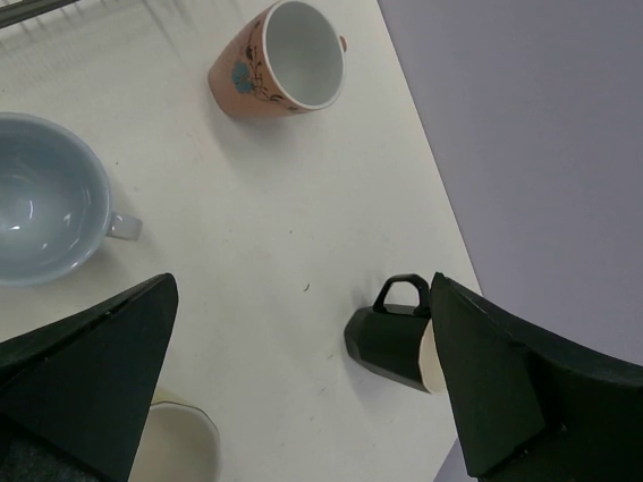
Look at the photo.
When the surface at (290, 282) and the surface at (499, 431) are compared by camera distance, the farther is the surface at (290, 282).
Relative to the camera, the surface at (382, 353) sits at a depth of 45 centimeters.
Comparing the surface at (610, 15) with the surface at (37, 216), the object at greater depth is the surface at (610, 15).
